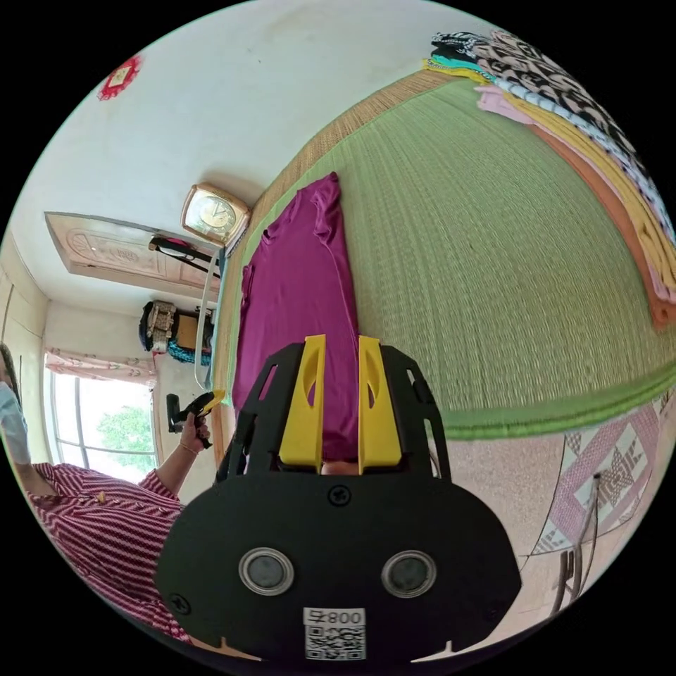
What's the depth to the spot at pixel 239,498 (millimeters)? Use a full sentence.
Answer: The estimated depth of the spot at pixel 239,498 from the camera is 40 millimeters.
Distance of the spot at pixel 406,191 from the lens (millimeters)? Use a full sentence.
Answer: From the lens, the spot at pixel 406,191 is about 256 millimeters away.
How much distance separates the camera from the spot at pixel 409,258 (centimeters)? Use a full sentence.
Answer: The spot at pixel 409,258 is at a depth of 24.4 centimeters.
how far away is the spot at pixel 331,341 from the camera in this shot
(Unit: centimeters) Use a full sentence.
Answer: In camera coordinates, the spot at pixel 331,341 has a depth of 32.1 centimeters.
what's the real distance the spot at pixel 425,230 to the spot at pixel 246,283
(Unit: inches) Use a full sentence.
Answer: The estimated distance from the spot at pixel 246,283 to the spot at pixel 425,230 is 25.6 inches.
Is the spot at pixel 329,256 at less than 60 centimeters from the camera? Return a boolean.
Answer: true
